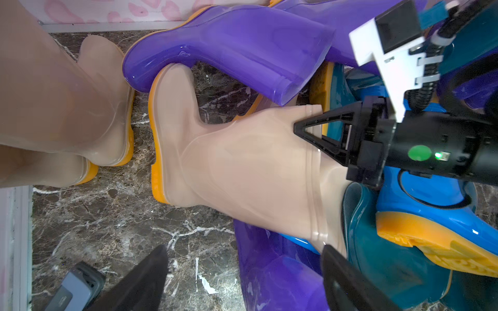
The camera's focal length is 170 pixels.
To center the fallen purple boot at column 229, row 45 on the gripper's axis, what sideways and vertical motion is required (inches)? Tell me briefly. It's 1.0 in left and 4.4 in up.
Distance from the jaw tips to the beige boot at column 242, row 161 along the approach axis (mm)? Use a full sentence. The gripper's remaining advance to be level with the beige boot at column 242, row 161 is 160 mm.
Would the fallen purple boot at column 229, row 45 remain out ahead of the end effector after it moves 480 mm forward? no
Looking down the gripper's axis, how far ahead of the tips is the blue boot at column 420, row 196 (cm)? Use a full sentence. The forward distance from the fingertips along the gripper's axis to the blue boot at column 420, row 196 is 13.1 cm.
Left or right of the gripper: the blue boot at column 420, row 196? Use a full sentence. Aligning the TCP with the blue boot at column 420, row 196 requires a shift to the right.
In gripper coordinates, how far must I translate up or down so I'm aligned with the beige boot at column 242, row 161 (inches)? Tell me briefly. Go 1.4 in down.
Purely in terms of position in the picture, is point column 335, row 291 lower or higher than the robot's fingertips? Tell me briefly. Point column 335, row 291 is lower in the picture.
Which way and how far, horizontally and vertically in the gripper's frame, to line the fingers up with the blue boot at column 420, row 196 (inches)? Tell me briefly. Shift 9.8 in right and 2.8 in down.
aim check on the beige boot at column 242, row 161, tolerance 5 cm yes
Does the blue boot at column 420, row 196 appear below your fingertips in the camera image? No.
